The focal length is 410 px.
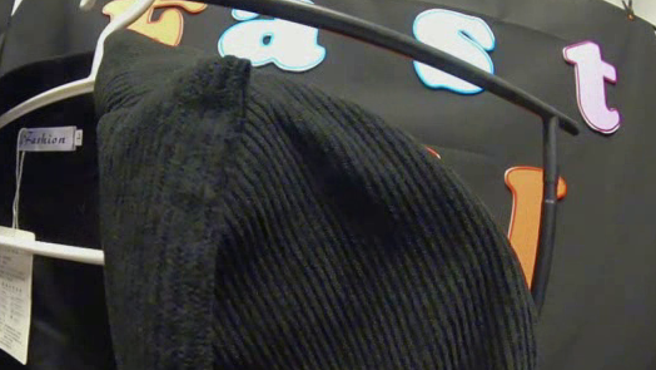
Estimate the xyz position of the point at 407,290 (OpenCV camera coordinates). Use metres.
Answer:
(0.027, 0.037, 0.123)

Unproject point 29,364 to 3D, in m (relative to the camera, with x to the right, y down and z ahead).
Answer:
(-0.179, 0.120, 0.168)

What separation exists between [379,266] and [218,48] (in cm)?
88.1

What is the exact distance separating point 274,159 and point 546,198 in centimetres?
34.6

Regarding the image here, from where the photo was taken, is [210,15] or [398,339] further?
[210,15]

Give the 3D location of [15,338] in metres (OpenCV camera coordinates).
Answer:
(-0.190, 0.102, 0.172)

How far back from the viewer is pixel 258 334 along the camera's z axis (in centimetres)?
11.5

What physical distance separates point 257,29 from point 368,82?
0.972ft

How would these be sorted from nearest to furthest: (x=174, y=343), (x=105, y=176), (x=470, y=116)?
(x=174, y=343) → (x=105, y=176) → (x=470, y=116)

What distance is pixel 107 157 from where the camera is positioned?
11.0cm

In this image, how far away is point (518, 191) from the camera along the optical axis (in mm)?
833

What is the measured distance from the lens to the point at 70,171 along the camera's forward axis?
0.19m

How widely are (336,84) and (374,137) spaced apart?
75.2cm

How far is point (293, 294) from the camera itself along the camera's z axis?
4.70 inches

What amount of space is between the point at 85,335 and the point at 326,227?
6.48 inches

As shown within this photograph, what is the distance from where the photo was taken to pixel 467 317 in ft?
0.39

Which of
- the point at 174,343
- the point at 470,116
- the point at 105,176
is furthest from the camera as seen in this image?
the point at 470,116

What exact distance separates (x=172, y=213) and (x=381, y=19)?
3.051 ft

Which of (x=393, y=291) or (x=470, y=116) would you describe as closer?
(x=393, y=291)

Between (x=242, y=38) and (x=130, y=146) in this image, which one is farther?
(x=242, y=38)

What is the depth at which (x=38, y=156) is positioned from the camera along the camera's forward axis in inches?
7.50

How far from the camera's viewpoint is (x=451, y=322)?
0.392ft

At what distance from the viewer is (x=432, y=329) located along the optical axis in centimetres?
12.0
